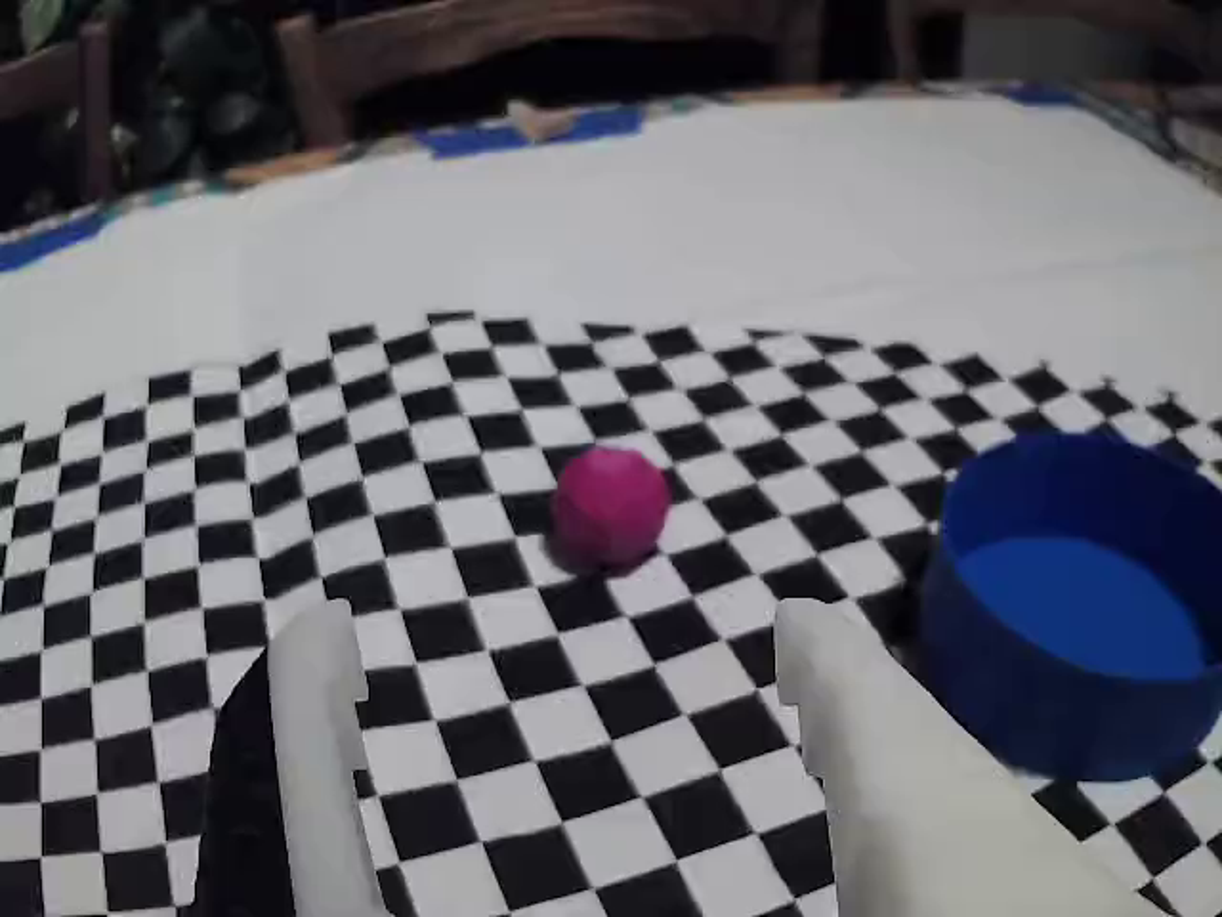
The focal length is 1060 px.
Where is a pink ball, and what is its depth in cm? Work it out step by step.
Location: (613, 497)
Endpoints: (552, 506), (669, 506)
Span in pixels = 669 - 552 = 117 px
Real span ≈ 3.3 cm
Distance from the camera = focal length * real span / span in pixels = 1060 * 3.3 / 117 = 29.9 cm
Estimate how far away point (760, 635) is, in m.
0.28
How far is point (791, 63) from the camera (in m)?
0.70
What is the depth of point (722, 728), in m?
0.26
